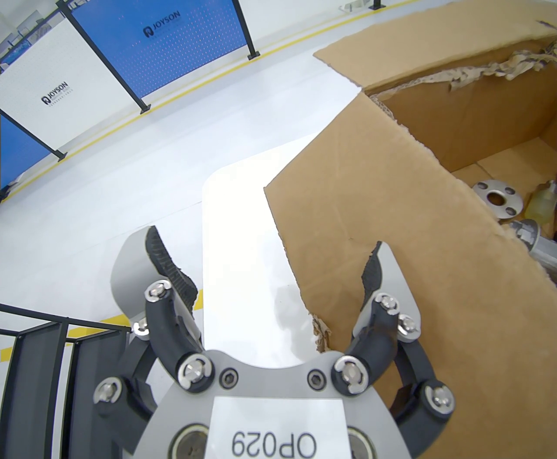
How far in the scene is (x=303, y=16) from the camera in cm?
206.7

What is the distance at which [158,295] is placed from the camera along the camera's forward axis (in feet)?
0.275

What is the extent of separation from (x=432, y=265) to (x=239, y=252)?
0.800ft

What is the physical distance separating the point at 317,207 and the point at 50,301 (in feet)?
6.674

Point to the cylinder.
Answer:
(532, 239)

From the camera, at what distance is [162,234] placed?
134.0 centimetres

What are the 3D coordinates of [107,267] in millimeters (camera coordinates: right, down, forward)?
(-1068, 221, 1332)

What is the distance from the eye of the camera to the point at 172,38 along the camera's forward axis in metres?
1.966

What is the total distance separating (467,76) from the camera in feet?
0.515

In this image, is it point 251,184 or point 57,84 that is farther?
point 57,84

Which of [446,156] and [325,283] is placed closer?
[325,283]

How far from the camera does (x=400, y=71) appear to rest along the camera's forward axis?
0.520 ft

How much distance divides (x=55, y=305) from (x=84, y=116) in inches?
88.68

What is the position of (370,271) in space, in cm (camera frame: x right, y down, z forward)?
(5.2, 1.9, 10.7)

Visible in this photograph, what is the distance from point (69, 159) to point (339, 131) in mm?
3471

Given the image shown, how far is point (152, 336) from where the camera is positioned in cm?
7.2

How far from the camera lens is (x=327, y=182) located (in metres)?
0.159

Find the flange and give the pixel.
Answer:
[498, 198]
